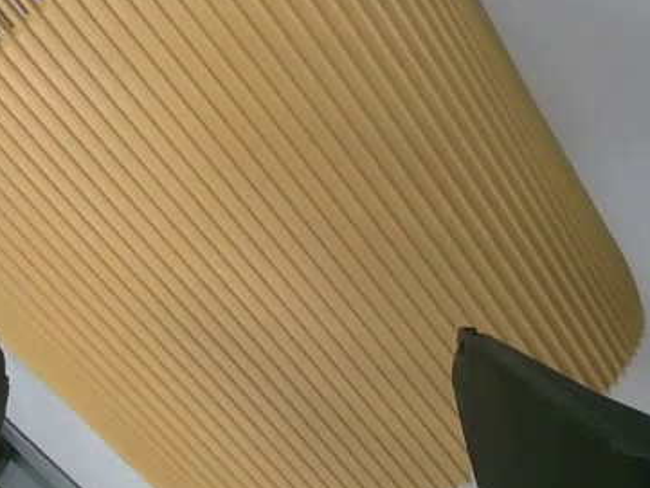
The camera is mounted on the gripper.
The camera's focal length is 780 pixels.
Prompt: Relative to the camera, is the point at 418,157 farther off than the point at 49,411?
Response: no

Prompt: Does the point at 420,238 fall at a range of less than 10 cm from the camera?
Response: no

Prompt: How much distance separates the camera from the point at 600,123?
Response: 43.8 cm

Prompt: What's farther from the viewpoint: the point at 564,116 or the point at 306,8?
Response: the point at 564,116

Prompt: Distance, the point at 600,123 to the point at 49,411?
Response: 40.0 cm

Prompt: What is the distance between the camera and the point at 314,152?
Response: 21.7 cm

